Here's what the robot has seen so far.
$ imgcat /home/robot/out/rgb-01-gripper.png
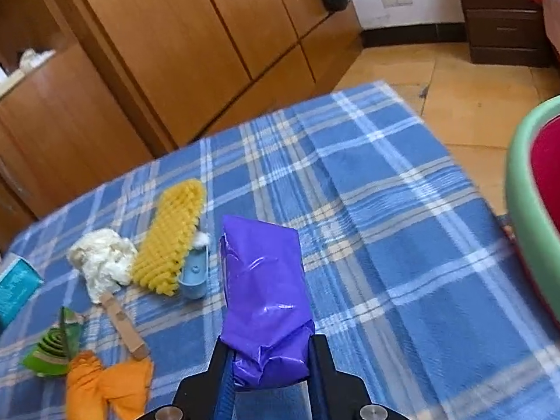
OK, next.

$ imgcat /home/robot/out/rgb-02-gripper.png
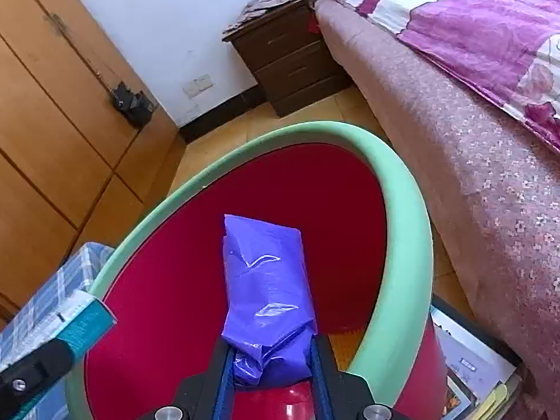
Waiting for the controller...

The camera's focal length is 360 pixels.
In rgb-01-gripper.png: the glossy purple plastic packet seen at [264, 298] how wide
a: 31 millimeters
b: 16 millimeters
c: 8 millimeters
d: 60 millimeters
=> a
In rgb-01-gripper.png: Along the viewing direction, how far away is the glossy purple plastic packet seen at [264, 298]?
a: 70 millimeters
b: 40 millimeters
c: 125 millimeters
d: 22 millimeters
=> c
